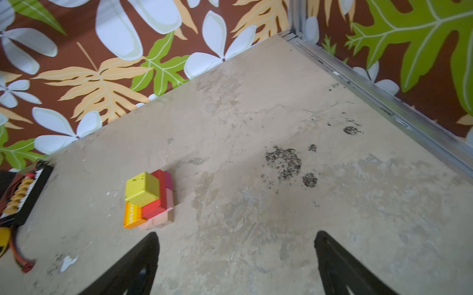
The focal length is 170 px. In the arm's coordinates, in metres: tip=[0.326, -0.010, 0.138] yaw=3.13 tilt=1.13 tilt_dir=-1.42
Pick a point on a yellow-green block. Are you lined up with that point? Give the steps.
Yellow-green block: at (142, 191)
Spot straight below the gripper: (269, 259)
Gap right in the picture ≈ -0.138 m
Gap up in the picture ≈ 0.066 m
Picture right, in the arm's axes = (cos(yaw), sin(yaw)) = (cos(3.13), sin(3.13)) = (-1.000, 0.012)
Picture up, in the arm's axes = (-sin(yaw), cos(yaw)) = (-0.012, -1.000)
Move = gap right × picture right + gap up × picture up = -0.138 × (-1.000, 0.012) + 0.066 × (-0.012, -1.000) = (0.137, -0.068) m
New position = tip + move = (0.326, -0.010) + (0.137, -0.068) = (0.463, -0.078) m
Length of the move = √(0.137² + (-0.068)²) = 0.153 m
Lined up (within 0.02 m)? 0.153 ≥ 0.02, so no
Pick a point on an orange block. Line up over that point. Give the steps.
Orange block: at (133, 218)
Spot straight below the gripper: (269, 259)
Gap right in the picture ≈ -0.171 m
Gap up in the picture ≈ 0.046 m
Picture right, in the arm's axes = (cos(yaw), sin(yaw)) = (cos(3.13), sin(3.13)) = (-1.000, 0.012)
Picture up, in the arm's axes = (-sin(yaw), cos(yaw)) = (-0.012, -1.000)
Move = gap right × picture right + gap up × picture up = -0.171 × (-1.000, 0.012) + 0.046 × (-0.012, -1.000) = (0.170, -0.048) m
New position = tip + move = (0.326, -0.010) + (0.170, -0.048) = (0.496, -0.058) m
Length of the move = √(0.170² + (-0.048)²) = 0.177 m
Already lined up (within 0.02 m)? 0.177 ≥ 0.02, so no
